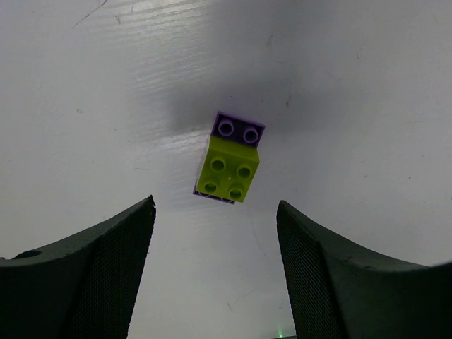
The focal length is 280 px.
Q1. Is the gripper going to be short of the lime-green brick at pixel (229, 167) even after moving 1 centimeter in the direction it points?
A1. yes

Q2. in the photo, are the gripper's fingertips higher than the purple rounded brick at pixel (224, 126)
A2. no

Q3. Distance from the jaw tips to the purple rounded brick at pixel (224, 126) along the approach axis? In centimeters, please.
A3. about 5.1 centimeters

